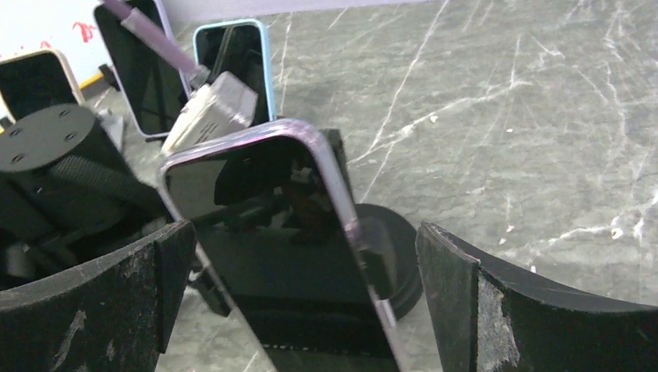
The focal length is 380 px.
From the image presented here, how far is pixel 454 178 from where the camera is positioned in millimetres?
366

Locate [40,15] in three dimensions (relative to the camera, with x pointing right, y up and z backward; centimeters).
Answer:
(-41.1, 24.3, -52.8)

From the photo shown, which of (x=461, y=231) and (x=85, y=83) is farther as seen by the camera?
(x=85, y=83)

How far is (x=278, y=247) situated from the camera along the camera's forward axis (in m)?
0.171

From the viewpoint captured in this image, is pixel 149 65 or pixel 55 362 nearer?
pixel 55 362

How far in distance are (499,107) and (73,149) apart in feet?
1.280

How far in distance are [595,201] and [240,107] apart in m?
0.306

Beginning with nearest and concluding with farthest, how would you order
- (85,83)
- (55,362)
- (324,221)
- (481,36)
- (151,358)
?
(55,362) → (151,358) → (324,221) → (481,36) → (85,83)

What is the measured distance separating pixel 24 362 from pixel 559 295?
100 mm

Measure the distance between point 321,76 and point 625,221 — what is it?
0.361m

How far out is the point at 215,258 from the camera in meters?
0.182

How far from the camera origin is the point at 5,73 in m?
0.381

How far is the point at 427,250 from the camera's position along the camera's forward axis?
0.446 ft

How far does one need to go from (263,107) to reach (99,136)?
0.173 metres

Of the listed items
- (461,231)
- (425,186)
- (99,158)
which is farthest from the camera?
(425,186)

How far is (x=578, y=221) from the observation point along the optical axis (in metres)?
0.319

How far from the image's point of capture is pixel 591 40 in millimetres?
453

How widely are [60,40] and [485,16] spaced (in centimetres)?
60.2

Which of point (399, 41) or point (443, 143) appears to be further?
point (399, 41)

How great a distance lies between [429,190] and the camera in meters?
0.364

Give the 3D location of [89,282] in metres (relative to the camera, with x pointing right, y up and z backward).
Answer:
(-0.054, -0.022, -0.084)

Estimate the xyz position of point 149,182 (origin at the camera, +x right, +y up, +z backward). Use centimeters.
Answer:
(-20.9, 0.4, -43.8)

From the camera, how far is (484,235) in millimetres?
326
